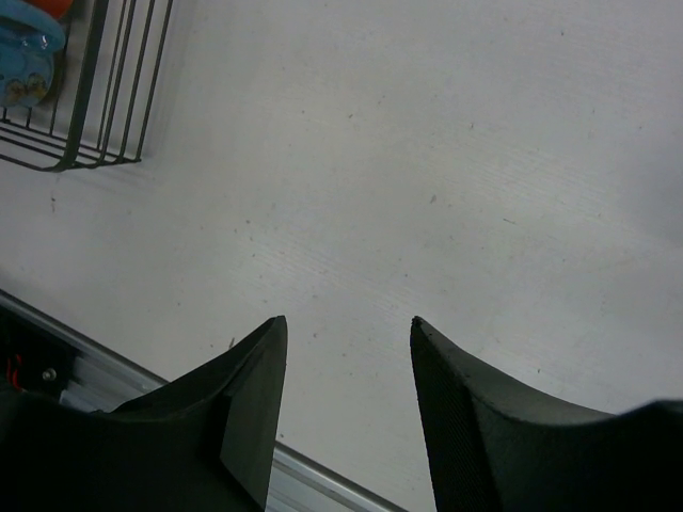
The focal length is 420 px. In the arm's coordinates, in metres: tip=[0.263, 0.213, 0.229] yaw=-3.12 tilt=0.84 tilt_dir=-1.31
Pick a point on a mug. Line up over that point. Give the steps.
Mug: at (32, 36)
Spot straight below the gripper: (413, 267)
Gap right in the image ≈ -0.328 m
Gap up in the image ≈ 0.200 m
Image right, in the arm's axes = (cos(yaw), sin(yaw)) = (cos(-3.12), sin(-3.12)) = (-1.000, -0.022)
Image up, in the arm's axes = (-sin(yaw), cos(yaw)) = (0.022, -1.000)
Move = gap right * image right + gap up * image up = -0.328 * (-1.000, -0.022) + 0.200 * (0.022, -1.000) = (0.332, -0.193) m
Goal = tip + move = (0.263, 0.213) + (0.332, -0.193) = (0.595, 0.020) m
Length of the move = sqrt(0.332^2 + (-0.193)^2) = 0.384 m
Already lined up (within 0.02 m)? 0.384 >= 0.02, so no
